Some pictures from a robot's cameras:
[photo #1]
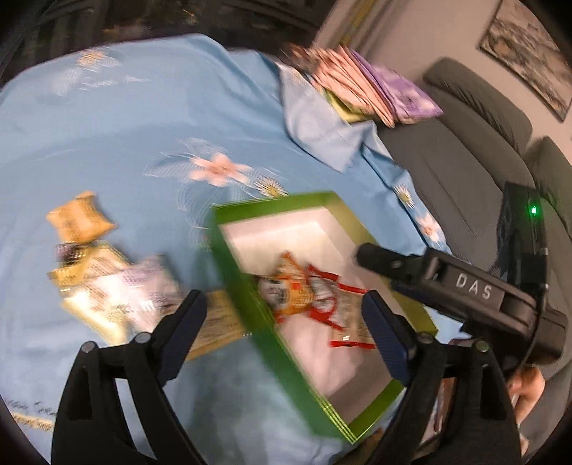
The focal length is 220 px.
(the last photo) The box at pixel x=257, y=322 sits 18.2cm from the camera.
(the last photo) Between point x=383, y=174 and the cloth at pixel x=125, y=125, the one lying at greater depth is point x=383, y=174.
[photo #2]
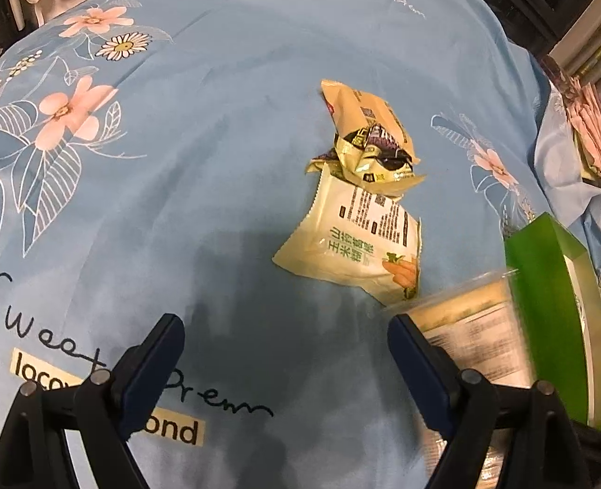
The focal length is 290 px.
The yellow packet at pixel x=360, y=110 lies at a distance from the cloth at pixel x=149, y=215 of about 19.1cm.
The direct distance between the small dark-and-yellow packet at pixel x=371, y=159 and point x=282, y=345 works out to 12.5cm.
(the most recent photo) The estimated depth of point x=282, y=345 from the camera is 14.5cm.
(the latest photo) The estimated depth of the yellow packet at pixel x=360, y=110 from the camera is 22.9cm.
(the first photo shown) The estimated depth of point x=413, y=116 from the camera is 57.5cm.
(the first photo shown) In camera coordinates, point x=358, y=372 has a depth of 22.8cm.
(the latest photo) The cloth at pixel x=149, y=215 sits 14.8cm from the camera.
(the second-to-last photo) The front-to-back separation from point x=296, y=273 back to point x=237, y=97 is 21.8cm.
